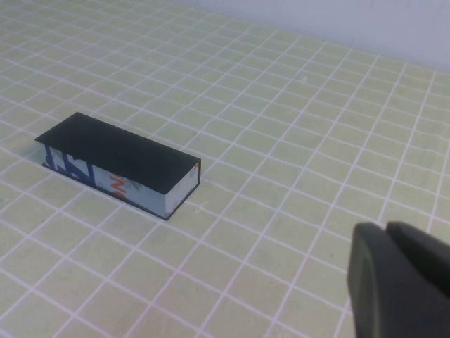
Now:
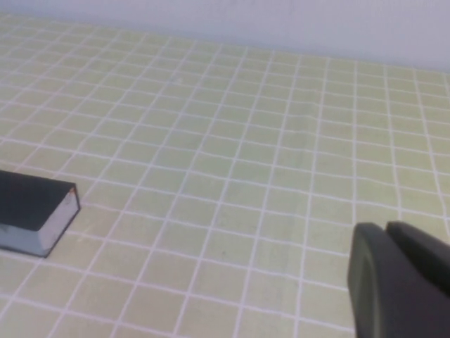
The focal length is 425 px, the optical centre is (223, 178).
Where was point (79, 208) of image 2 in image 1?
[198, 183]
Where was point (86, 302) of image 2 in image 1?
[196, 269]
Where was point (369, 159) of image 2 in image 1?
out of view
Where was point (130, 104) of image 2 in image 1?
[254, 95]
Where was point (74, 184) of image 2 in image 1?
[199, 160]
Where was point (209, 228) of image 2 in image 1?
[319, 228]
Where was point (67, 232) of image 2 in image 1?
[185, 202]
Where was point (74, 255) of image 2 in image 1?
[190, 225]
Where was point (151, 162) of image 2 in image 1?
[268, 153]
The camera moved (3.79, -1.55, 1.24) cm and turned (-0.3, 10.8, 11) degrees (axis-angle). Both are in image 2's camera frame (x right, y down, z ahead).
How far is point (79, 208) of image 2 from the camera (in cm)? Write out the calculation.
Same point in image 1: (198, 183)
Lens distortion: small
With the camera's turn undone = (198, 183) rotated by (0.3, -10.8, -11) degrees = (117, 194)
Disparity in x = 117 - 79 = 38 px
Pixels from centre = 117 - 223 = -106 px
Depth = (focal length · move right - pixels from centre · move ahead) / disparity = (425 · 3.79 - (-106) · 1.24) / 38 = (1610.75 - (-131.44)) / 38 = 1742.19 / 38 = 45.8 cm
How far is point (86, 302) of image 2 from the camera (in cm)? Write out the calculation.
Same point in image 1: (196, 269)
Lens distortion: small
With the camera's turn undone = (196, 269) rotated by (0.3, -10.8, -11) degrees = (133, 280)
Disparity in x = 133 - 86 = 47 px
Pixels from centre = 133 - 223 = -90 px
Depth = (focal length · move right - pixels from centre · move ahead) / disparity = (425 · 3.79 - (-90) · 1.24) / 47 = (1610.75 - (-111.6)) / 47 = 1722.35 / 47 = 36.6 cm
